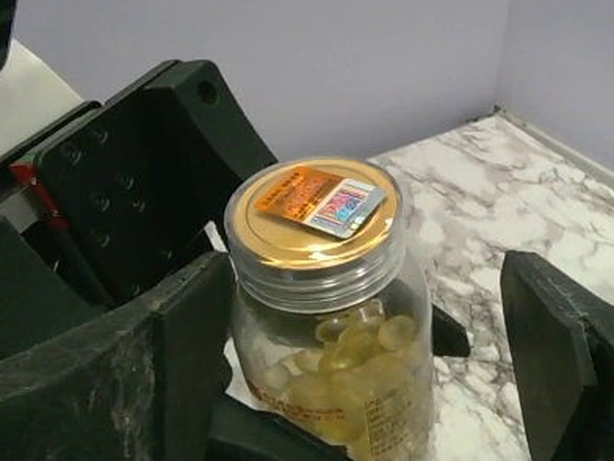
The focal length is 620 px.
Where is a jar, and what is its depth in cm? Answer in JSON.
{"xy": [332, 309], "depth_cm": 13.0}
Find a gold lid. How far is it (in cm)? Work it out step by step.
Location: (279, 243)
Opposite edges: (227, 214), (397, 214)
Size in pixels = 397 − 227 = 170 px
Actual size ≈ 3.8 cm
Distance from the camera = focal length × actual size / size in pixels = 620 × 3.8 / 170 = 13.9 cm
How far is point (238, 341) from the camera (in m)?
0.144
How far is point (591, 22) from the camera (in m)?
0.800
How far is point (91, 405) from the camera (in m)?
0.077
